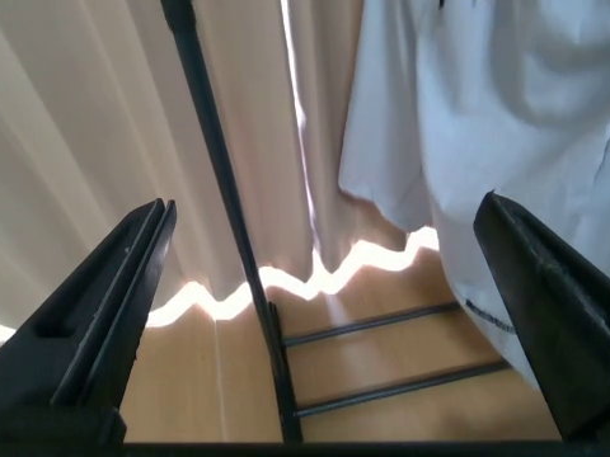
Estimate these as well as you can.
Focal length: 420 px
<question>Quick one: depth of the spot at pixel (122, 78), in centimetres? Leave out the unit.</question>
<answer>56.6</answer>
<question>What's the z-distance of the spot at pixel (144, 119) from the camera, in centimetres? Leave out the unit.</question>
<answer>61.7</answer>
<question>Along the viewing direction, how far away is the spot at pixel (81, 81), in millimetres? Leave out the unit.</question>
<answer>554</answer>
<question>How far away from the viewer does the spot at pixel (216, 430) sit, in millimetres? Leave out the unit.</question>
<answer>812</answer>
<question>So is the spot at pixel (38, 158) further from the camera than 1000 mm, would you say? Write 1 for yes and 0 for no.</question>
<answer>0</answer>
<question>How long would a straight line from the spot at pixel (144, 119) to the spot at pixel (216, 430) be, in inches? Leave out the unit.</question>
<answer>23.8</answer>
